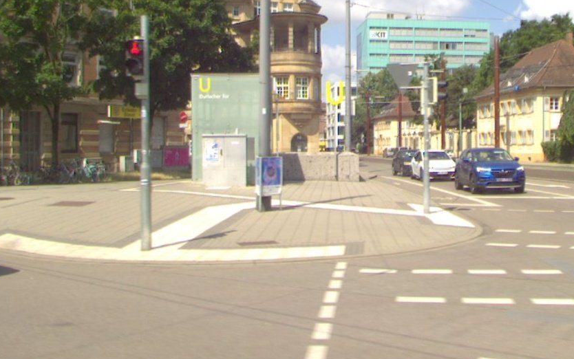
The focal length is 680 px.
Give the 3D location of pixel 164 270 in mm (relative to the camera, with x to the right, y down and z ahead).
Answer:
(-1589, 1150, 9214)

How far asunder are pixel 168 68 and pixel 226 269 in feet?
90.4

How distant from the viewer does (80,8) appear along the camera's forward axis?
35.2 metres

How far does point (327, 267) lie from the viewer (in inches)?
365

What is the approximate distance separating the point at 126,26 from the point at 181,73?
3579 mm

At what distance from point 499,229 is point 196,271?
22.5ft

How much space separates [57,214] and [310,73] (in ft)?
138

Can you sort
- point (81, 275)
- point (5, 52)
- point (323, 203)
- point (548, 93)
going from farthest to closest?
point (548, 93)
point (5, 52)
point (323, 203)
point (81, 275)

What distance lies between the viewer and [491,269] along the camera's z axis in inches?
344

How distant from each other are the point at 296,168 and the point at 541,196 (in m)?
12.6

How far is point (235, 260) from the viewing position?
994cm

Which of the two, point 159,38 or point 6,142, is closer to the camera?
point 159,38

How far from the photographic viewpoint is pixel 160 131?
1877 inches

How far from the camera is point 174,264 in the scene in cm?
978

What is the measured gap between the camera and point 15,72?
1288 inches

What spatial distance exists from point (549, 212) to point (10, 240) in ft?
39.1

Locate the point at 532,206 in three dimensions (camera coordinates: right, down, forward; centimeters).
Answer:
(673, 72, 1805)

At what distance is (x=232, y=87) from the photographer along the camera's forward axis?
85.6ft

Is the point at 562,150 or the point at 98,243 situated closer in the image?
the point at 98,243

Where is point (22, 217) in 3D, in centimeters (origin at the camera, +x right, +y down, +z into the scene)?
(-558, 76, 1500)

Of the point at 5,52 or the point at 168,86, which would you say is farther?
the point at 168,86

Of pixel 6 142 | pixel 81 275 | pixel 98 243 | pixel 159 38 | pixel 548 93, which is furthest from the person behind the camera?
pixel 548 93

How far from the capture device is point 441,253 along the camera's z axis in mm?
10473
